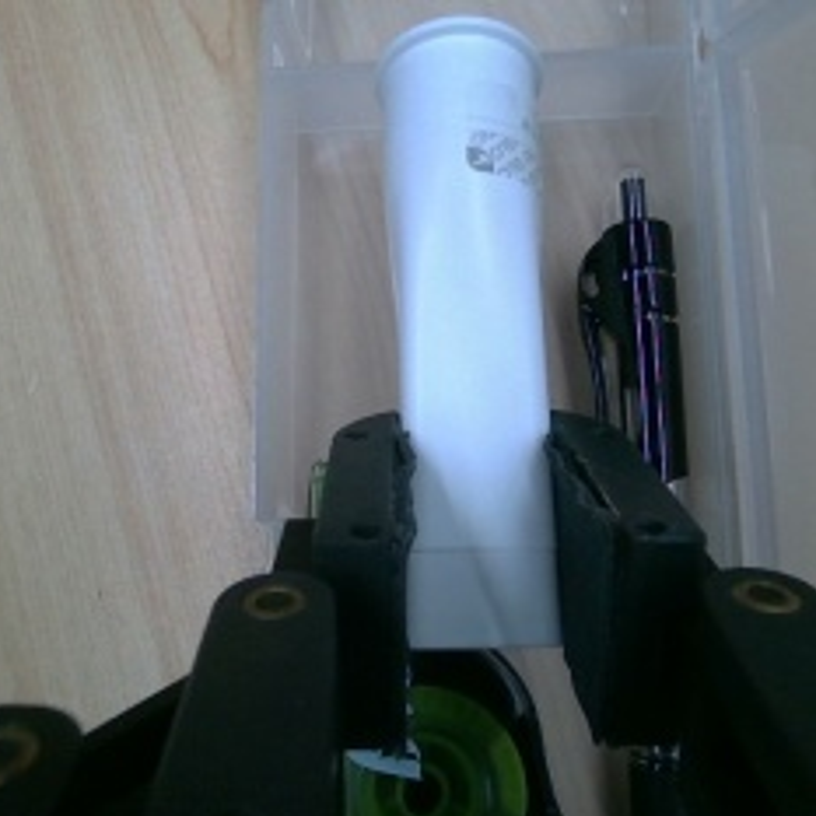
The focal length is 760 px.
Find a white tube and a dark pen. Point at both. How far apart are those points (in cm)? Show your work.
White tube: pixel (464, 299), depth ~ 8.6 cm
Dark pen: pixel (642, 330), depth ~ 12.5 cm
Difference in the image plane ~ 3.2 cm
Depth difference = 12.5 - 8.6 = 3.9 cm
Total distance = sqrt(difference in the image plane**2 + depth difference**2) = sqrt(3.2**2 + 3.9**2) = 5.0 cm
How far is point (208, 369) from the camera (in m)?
0.140
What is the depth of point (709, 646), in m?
0.065
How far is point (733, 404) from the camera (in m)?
0.133
